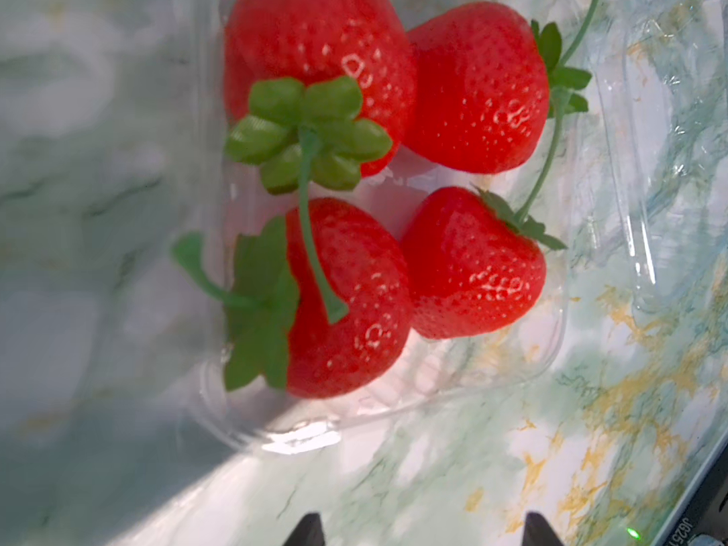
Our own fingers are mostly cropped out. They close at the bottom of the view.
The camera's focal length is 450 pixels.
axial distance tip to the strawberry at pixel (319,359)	1.0cm
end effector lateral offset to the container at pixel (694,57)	13.9cm to the right
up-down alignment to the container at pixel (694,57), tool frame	8.1cm up
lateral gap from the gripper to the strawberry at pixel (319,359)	1.8cm to the left
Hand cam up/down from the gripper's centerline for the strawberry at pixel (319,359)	up
